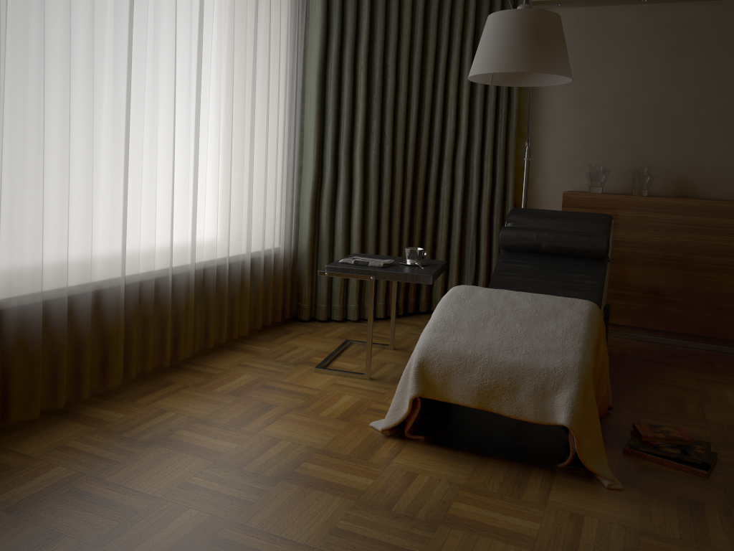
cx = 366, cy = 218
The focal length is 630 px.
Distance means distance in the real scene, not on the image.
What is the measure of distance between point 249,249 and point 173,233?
2.11 ft

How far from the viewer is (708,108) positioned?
13.5 ft

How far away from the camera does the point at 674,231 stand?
3836mm

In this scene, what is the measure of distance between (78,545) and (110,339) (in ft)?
3.51

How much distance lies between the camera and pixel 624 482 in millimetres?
2102

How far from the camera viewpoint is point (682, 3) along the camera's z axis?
4.14 metres

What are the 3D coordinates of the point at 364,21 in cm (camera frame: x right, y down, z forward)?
(-2, -121, 390)

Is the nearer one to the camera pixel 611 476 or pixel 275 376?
pixel 611 476

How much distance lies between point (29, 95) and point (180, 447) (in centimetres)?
132

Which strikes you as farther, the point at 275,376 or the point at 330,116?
the point at 330,116

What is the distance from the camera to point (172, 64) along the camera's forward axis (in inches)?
110

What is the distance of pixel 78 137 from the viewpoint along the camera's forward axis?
94.6 inches

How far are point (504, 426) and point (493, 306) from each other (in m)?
0.48

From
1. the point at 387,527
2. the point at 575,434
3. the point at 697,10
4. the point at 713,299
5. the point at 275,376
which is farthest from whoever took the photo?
the point at 697,10

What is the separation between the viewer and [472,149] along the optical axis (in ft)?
14.2

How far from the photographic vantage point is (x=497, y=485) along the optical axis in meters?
2.04

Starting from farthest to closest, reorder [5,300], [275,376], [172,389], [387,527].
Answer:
[275,376], [172,389], [5,300], [387,527]

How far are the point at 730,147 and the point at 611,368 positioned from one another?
1.78m

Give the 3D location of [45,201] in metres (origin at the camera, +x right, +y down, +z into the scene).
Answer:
(-1.16, -0.06, 2.29)

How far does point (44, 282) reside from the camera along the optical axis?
2.31 metres

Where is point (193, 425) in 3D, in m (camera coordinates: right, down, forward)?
(-0.65, 0.78, 2.38)

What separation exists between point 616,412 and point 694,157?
218 cm

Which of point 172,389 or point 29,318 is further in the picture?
point 172,389
